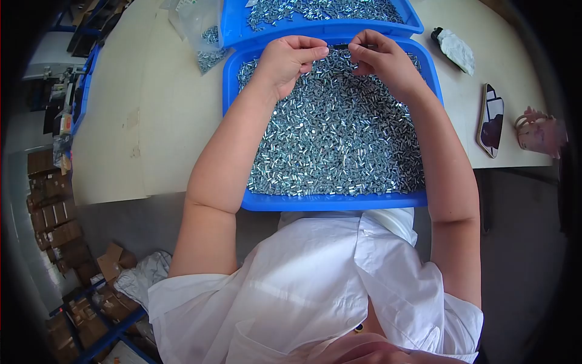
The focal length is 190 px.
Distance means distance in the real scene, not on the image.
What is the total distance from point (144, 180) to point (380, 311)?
1.882 feet

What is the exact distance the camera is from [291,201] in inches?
12.60

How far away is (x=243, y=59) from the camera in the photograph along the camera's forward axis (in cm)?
28.2

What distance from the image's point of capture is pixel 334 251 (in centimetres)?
21.8

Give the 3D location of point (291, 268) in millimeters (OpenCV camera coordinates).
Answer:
(5, 84, 189)

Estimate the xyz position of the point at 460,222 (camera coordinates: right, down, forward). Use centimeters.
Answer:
(23.9, 4.5, 17.1)

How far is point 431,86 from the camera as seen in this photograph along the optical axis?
0.21m

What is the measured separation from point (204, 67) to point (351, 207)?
40.6 centimetres

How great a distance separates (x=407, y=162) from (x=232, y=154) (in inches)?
10.64

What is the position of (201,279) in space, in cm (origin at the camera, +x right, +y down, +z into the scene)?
(-8.7, 9.1, 15.9)

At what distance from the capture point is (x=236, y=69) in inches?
11.24

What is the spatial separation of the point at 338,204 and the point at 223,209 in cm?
18.3

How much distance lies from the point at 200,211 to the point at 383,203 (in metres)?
0.28

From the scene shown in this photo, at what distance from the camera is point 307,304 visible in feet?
0.55

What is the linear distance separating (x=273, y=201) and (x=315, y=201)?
73 millimetres

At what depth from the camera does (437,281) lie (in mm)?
141

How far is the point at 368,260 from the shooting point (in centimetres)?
21.6

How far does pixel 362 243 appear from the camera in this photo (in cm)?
23.5
